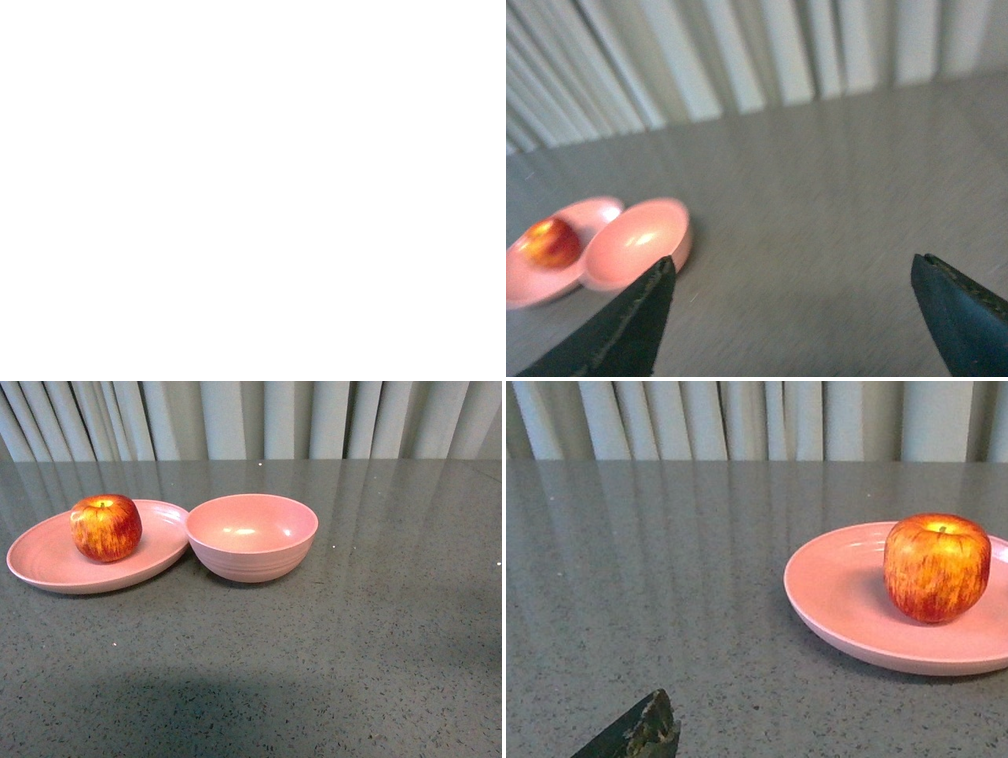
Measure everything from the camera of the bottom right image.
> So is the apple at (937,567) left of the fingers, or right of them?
right
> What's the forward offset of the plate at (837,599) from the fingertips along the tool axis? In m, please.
0.227
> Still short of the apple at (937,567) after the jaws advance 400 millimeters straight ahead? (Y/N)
N
